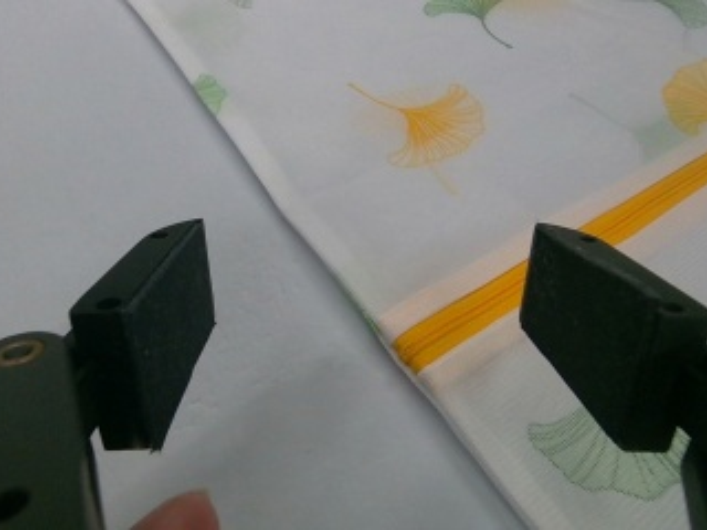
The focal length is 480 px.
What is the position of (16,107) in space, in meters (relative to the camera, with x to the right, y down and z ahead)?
(-0.143, -0.067, 0.197)

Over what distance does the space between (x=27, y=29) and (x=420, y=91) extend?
193 mm

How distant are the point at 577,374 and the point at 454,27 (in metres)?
0.197

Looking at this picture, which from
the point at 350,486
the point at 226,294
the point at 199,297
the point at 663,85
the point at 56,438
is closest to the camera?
the point at 56,438

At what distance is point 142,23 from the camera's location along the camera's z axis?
0.763 ft

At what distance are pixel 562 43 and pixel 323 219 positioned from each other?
0.155m

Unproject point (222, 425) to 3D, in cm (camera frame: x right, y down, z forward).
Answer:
(-3.7, 4.5, 13.3)

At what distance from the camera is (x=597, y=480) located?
12.8 centimetres

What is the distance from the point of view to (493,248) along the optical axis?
169mm

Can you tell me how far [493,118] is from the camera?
20.2 cm

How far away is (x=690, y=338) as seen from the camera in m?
0.072

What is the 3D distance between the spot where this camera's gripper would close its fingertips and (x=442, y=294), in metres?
0.052

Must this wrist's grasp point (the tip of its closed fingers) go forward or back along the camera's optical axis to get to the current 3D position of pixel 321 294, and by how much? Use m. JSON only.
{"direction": "forward", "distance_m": 0.045}

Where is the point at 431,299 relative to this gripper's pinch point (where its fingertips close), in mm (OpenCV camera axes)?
(19, 9, 44)

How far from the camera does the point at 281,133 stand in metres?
0.192

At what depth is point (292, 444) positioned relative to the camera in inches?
5.19

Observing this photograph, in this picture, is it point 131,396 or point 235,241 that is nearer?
point 131,396

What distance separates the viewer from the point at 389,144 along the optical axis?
0.627 feet

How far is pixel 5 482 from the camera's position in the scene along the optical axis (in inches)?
1.93

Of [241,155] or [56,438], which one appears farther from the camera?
[241,155]

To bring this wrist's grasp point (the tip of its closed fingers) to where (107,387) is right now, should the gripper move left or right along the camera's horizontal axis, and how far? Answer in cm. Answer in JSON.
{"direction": "left", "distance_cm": 4.4}

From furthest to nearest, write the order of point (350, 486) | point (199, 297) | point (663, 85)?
point (663, 85) → point (350, 486) → point (199, 297)

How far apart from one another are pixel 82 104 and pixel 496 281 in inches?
7.20

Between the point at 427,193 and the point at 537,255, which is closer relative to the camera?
the point at 537,255

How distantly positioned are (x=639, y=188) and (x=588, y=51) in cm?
8.3

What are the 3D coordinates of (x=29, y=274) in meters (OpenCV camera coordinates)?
(-0.108, 0.003, 0.155)

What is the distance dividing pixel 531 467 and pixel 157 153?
16.8 centimetres
